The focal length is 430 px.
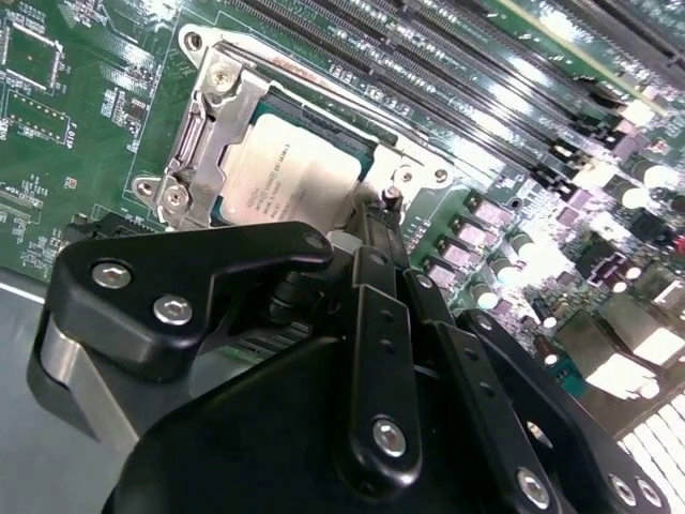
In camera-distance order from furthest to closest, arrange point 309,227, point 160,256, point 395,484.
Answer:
point 309,227 → point 160,256 → point 395,484

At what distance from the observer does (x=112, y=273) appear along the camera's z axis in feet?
0.243

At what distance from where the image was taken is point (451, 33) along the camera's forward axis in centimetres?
13.0

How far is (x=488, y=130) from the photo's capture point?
0.146 metres

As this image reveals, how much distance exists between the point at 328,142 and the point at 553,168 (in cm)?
8.0

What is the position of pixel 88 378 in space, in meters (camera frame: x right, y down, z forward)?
(-0.043, 0.021, 0.071)

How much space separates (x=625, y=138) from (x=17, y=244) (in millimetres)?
225

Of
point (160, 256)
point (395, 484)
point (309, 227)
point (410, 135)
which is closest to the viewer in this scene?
point (395, 484)

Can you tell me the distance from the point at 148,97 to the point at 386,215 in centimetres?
9.1

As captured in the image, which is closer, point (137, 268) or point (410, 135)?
point (137, 268)

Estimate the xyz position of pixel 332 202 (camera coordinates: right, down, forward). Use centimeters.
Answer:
(-0.3, -1.8, 15.2)

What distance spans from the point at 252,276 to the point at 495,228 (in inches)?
4.17

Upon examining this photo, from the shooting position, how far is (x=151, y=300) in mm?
73

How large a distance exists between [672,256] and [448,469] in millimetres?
151

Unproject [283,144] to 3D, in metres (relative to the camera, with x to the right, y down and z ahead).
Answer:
(-0.019, -0.036, 0.141)

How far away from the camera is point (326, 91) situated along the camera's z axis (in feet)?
0.456

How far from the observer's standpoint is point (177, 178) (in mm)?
151

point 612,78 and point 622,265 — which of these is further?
point 622,265

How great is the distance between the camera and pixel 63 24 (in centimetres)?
13.1

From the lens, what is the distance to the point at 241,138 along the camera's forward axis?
141 millimetres

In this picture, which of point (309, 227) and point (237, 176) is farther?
point (237, 176)

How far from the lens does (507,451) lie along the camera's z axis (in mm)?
72

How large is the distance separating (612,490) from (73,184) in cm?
18.5
